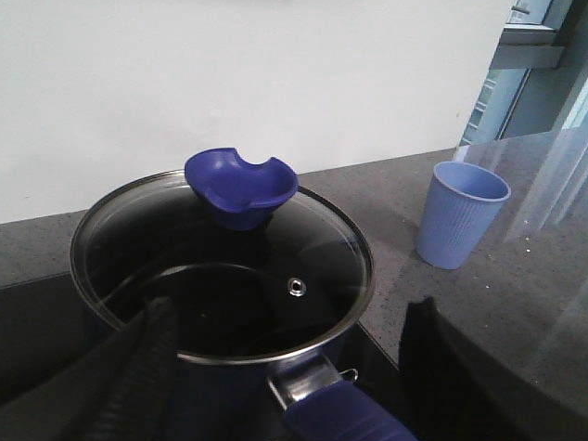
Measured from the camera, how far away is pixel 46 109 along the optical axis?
41.4cm

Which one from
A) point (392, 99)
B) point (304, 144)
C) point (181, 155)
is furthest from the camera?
point (392, 99)

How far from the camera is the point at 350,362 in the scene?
1.280 ft

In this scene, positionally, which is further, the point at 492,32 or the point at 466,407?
the point at 492,32

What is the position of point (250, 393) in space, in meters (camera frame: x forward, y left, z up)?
(0.217, 0.020, -0.080)

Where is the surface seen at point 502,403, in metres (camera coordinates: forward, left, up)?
(0.074, -0.033, -0.029)

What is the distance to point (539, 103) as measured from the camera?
1.639 m

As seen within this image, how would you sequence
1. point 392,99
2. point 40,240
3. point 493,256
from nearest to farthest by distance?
1. point 40,240
2. point 493,256
3. point 392,99

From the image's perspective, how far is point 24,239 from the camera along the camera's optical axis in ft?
1.452

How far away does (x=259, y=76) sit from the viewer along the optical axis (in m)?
0.518

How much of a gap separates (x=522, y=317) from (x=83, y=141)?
480 mm

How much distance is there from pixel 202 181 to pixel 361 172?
0.464m

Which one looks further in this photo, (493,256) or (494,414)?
(493,256)

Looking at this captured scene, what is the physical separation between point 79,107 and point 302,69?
254mm

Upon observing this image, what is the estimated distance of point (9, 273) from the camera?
1.343 ft

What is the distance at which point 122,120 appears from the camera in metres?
0.459

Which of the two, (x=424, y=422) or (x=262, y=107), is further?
(x=262, y=107)

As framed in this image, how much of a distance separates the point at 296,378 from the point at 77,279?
0.115m

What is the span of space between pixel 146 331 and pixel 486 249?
0.552m

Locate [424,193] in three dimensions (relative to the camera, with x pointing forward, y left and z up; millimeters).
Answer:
(659, -188, 39)

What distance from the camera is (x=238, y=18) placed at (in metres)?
0.467

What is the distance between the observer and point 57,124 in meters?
0.427

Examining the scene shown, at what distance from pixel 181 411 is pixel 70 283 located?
0.786 ft
